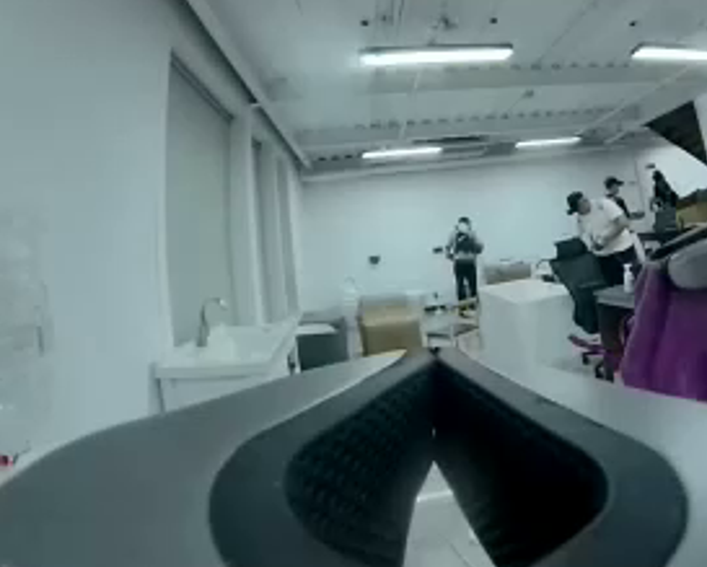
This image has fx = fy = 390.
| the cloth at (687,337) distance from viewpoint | 0.2 m |
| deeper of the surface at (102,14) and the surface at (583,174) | the surface at (583,174) |
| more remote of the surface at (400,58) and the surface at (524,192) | the surface at (524,192) |
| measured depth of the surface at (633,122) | 3.6 m |
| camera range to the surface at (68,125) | 1.3 m |
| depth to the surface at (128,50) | 1.6 m |
